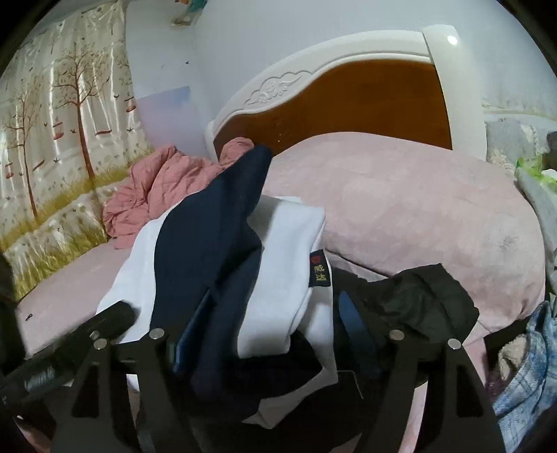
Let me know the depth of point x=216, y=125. Estimated at 1.216 m.
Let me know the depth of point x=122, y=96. Estimated at 0.890 m.
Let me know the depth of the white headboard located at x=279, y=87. Estimated at 0.741 m.
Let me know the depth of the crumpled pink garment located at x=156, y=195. Estimated at 0.743 m.
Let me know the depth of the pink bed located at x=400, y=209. Estimated at 0.213 m.
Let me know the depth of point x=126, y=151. Estimated at 1.005 m.
